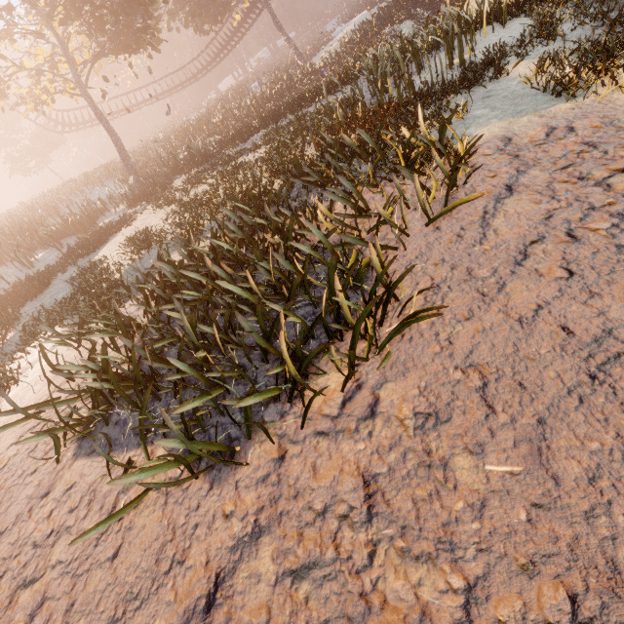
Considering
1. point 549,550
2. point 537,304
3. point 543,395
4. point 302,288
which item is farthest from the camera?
point 302,288

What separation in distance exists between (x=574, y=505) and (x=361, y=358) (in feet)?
5.18

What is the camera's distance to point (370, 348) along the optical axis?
2.80 meters

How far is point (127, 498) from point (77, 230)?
17775 mm

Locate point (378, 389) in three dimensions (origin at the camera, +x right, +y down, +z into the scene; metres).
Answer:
(0.56, 0.65, 2.62)

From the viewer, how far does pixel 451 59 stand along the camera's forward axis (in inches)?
352

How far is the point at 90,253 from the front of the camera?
12.0m

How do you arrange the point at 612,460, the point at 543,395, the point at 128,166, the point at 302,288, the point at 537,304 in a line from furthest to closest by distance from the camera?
the point at 128,166, the point at 302,288, the point at 537,304, the point at 543,395, the point at 612,460

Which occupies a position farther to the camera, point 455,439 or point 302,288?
point 302,288

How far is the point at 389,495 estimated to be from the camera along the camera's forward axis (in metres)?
2.03

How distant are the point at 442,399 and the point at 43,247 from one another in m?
19.7

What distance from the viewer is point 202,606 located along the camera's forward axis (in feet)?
6.74

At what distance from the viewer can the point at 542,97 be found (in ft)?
18.1

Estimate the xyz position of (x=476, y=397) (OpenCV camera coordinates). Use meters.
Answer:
(1.17, 0.61, 2.21)

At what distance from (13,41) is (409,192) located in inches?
810

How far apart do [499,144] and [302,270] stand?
3.84 meters

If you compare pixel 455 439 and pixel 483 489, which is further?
pixel 455 439

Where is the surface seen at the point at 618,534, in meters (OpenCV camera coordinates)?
(1.45, 1.05, 1.48)

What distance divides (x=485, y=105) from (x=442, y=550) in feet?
24.8

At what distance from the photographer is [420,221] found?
4.17 m

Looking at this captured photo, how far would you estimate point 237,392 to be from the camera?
3.38 metres

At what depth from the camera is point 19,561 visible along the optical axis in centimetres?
302

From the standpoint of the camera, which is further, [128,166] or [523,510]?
[128,166]
